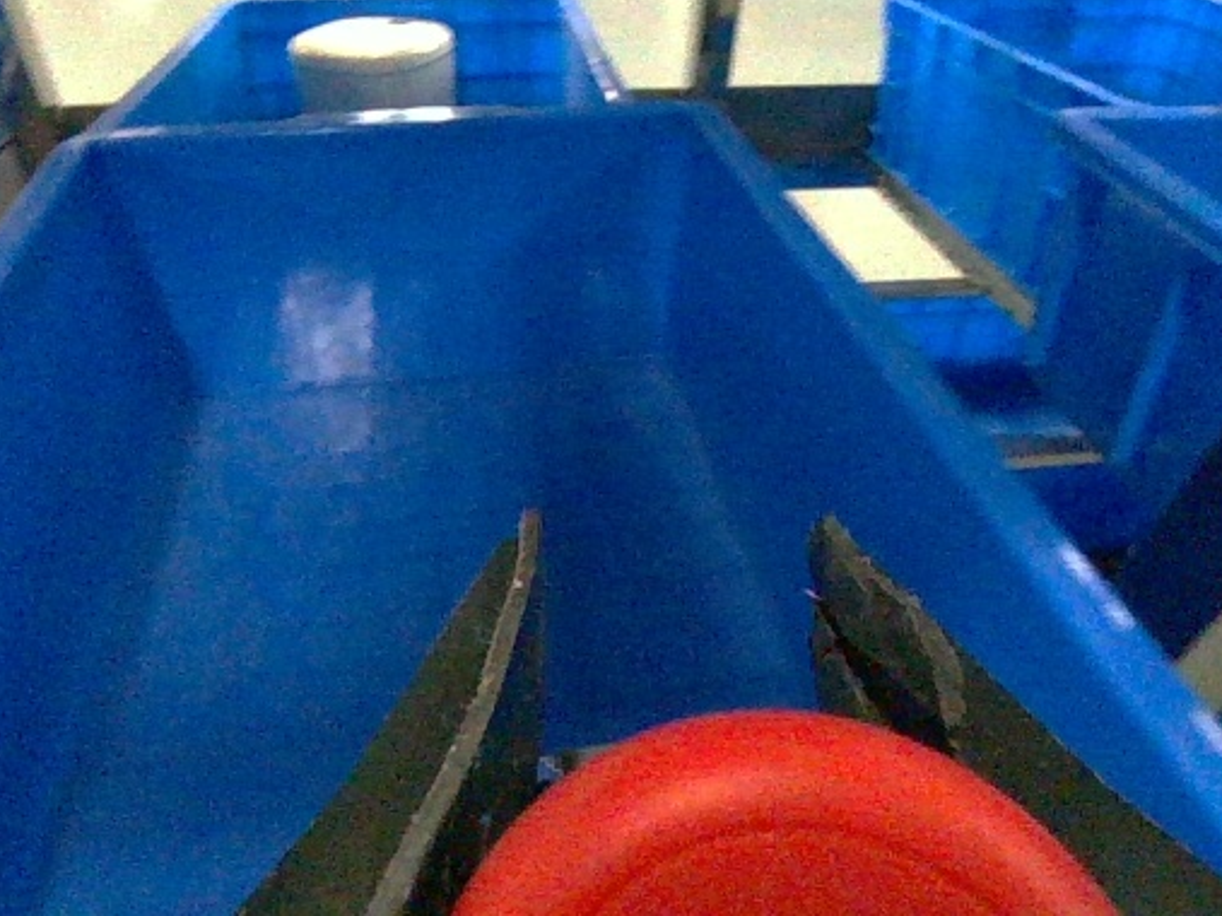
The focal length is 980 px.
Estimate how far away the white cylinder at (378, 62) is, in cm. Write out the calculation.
Actual size ≈ 13.8 cm
Opposite edges: (296, 68), (454, 58)
Size in pixels = √((454 − 296)² + (68 − 58)²) = 158 px
Distance = focal length × actual size ÷ size in pixels = 980 × 13.8 ÷ 158 = 85.6 cm
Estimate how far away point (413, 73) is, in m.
0.85
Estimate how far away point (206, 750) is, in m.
0.41
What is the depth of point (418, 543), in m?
0.52
